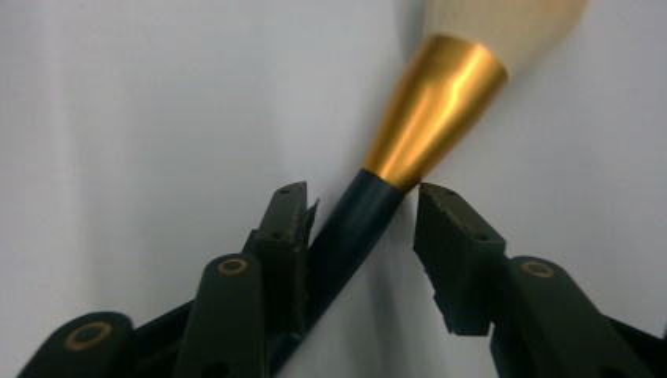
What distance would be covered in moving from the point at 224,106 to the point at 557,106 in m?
0.121

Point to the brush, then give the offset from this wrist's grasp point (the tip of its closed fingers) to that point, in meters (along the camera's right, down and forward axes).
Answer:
(370,229), offset (0.000, 0.003, -0.023)

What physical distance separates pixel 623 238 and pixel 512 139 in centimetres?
5.0

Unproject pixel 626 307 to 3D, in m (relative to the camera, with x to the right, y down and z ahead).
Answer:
(0.098, 0.040, 0.114)

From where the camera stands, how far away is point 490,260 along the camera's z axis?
0.068 meters

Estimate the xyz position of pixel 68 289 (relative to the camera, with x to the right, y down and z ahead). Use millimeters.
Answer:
(-97, 36, 124)

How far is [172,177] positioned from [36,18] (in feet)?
0.280

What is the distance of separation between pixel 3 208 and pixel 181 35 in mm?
93

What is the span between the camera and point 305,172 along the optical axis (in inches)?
4.86

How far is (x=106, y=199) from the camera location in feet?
0.413

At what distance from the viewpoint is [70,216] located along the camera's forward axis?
12.6cm

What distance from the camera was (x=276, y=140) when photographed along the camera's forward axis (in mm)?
125

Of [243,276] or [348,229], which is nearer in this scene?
[243,276]

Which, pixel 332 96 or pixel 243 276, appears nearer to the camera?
pixel 243 276

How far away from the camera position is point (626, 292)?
114 mm

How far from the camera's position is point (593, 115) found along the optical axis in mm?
120

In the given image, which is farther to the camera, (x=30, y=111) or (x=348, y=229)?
(x=30, y=111)

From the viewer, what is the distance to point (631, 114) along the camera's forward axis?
0.392ft
